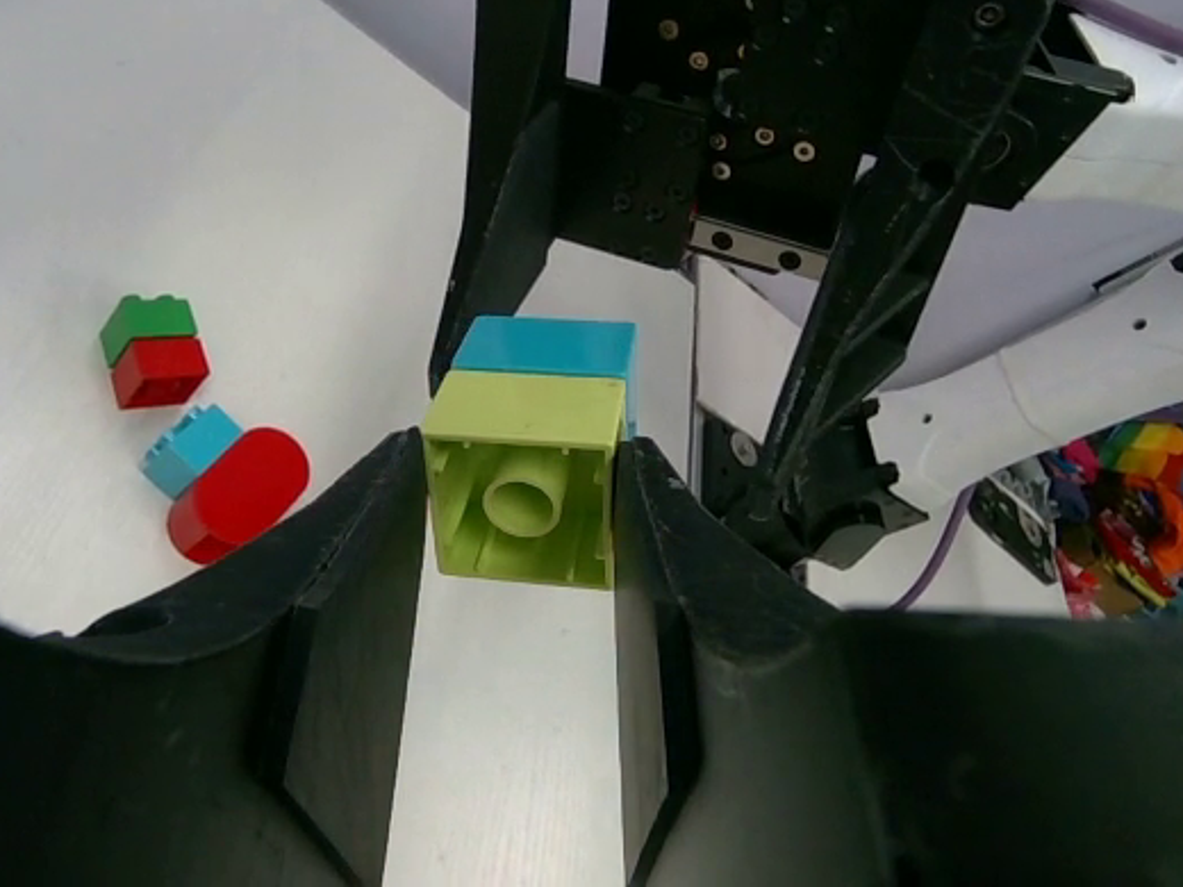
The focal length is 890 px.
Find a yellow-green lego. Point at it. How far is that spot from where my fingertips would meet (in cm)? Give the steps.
Where the fingertips would meet: at (511, 456), depth ≈ 14.9 cm
Yellow-green lego: at (519, 444), depth ≈ 13.8 cm
Forward = object depth - fingertip depth = 13.8 - 14.9 = -1.1 cm
Right of the fingertips ≈ 0.2 cm
Down from the fingertips ≈ -0.3 cm
Straight-line distance = sqrt(forward^2 + right^2 + down^2) = sqrt((-1.1)^2 + 0.2^2 + (-0.3)^2) = 1.2 cm
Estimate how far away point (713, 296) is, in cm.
80.2
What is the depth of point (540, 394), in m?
0.148
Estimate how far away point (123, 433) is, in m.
0.398
